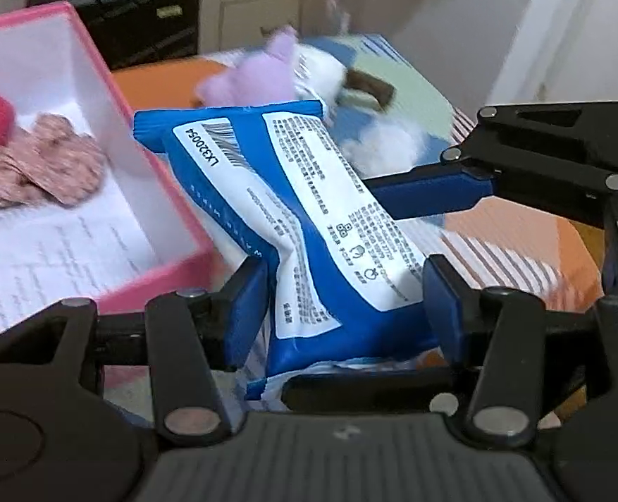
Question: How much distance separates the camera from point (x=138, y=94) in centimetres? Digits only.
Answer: 48.6

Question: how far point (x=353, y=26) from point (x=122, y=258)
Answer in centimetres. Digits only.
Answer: 119.5

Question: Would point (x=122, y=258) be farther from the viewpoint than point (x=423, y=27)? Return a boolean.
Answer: false

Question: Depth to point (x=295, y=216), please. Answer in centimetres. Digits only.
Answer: 16.5

